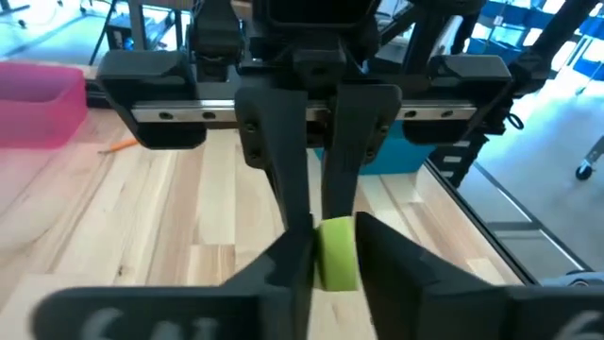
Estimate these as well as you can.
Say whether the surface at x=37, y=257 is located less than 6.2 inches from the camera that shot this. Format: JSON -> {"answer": false}
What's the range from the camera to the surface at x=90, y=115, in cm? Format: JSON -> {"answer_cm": 47.4}
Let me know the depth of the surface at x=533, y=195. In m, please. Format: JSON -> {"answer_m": 2.137}
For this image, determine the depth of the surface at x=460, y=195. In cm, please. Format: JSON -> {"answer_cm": 46.3}
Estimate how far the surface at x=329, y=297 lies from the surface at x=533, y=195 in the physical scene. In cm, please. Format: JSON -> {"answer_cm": 243.8}
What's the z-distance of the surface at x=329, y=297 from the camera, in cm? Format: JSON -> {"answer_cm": 29.0}
